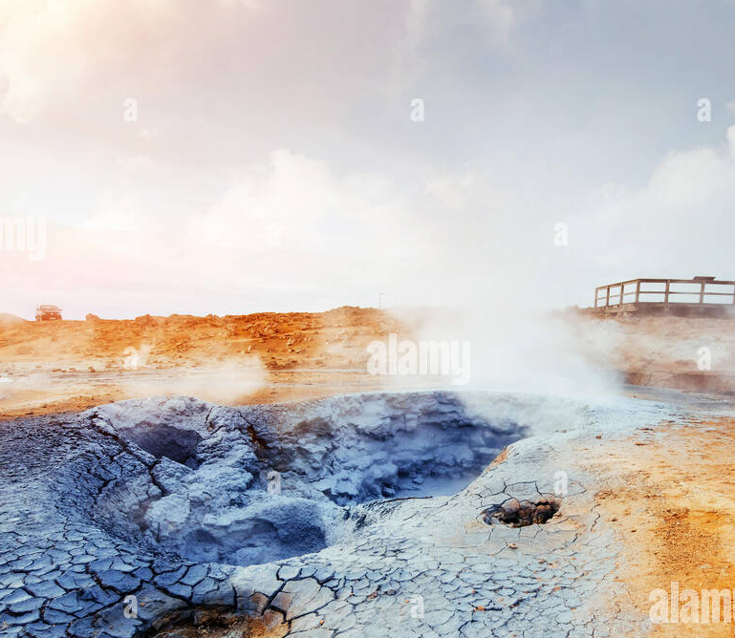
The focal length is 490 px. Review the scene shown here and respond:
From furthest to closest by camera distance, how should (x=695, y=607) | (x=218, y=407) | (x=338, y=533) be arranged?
(x=218, y=407), (x=338, y=533), (x=695, y=607)

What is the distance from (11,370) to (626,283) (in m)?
20.9

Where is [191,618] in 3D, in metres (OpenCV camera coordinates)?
(-1.22, 2.10, 3.21)

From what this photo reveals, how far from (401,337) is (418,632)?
15947 millimetres

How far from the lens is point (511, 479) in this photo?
4.98 metres

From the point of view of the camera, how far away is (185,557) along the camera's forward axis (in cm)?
495

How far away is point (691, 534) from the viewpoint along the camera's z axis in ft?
11.3

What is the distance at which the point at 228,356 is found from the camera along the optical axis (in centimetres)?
1736

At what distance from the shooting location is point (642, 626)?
262 centimetres

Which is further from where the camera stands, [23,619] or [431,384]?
[431,384]

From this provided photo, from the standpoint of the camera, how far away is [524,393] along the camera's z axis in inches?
332

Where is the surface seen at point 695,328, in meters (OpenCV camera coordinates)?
(12.00, 0.40, 16.75)

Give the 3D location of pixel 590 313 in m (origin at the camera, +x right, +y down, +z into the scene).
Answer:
(9.46, -0.09, 19.94)

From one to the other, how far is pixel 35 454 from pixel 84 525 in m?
1.57

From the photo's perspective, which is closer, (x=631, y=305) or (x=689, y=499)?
(x=689, y=499)

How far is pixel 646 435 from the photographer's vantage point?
20.0ft

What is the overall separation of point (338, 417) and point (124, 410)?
3.11 m

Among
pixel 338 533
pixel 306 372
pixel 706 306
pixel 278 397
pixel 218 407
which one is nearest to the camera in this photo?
pixel 338 533

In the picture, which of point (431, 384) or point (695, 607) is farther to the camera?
point (431, 384)

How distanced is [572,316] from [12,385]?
1821cm

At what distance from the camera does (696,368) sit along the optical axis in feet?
44.3

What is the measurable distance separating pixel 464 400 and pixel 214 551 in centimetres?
497

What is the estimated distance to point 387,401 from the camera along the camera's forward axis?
8559 mm
